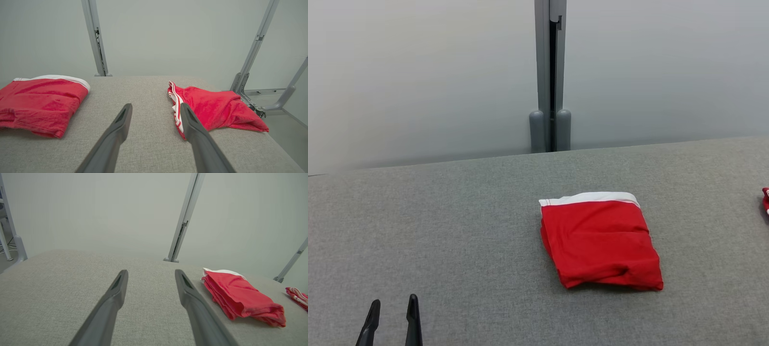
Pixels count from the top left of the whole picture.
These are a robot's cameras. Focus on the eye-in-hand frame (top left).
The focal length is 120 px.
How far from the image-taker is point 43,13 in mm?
555

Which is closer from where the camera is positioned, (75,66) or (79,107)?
(79,107)

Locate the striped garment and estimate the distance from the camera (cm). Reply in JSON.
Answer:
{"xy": [214, 108], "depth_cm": 24.6}

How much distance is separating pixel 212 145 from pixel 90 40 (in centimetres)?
74.4

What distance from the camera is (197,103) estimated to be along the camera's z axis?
0.25 metres

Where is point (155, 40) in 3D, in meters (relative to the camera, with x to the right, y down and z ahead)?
(0.011, -0.264, 0.674)

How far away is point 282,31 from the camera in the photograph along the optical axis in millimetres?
725

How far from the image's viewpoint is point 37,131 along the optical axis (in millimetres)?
184

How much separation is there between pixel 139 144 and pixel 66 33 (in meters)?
0.71

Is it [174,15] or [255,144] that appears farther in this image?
[174,15]

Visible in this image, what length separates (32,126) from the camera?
0.18 meters

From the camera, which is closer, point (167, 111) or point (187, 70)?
point (167, 111)

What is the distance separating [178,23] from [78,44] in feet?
1.85

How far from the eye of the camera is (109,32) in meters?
0.63

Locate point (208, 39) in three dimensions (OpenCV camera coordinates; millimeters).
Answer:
(332, -284, 707)

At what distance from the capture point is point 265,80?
3.047ft

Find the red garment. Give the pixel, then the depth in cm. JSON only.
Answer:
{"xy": [41, 103], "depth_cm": 20.8}

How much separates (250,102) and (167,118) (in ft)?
2.92

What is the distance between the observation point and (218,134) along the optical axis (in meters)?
0.22
